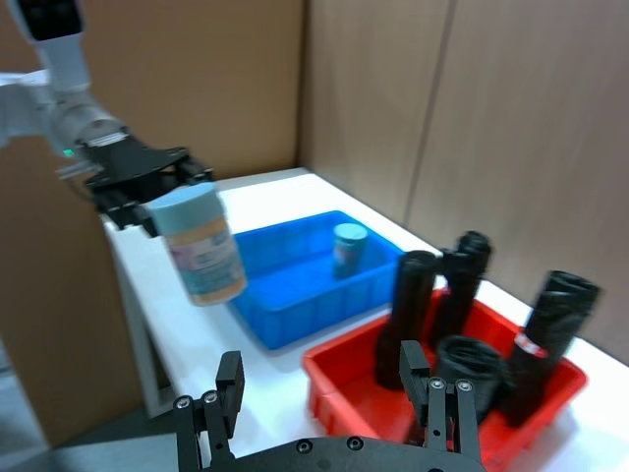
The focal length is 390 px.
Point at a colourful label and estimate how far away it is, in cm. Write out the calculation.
Pixel: (208, 265)
Edges: (180, 272), (238, 255)
Size in pixels = √((238 − 180)² + (272 − 255)²) = 60 px
True size ≈ 4.2 cm
Distance = focal length × true size ÷ size in pixels = 390 × 4.2 ÷ 60 = 27.3 cm
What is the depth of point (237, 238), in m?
0.56
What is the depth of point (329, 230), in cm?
66.2
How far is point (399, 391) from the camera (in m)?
0.43
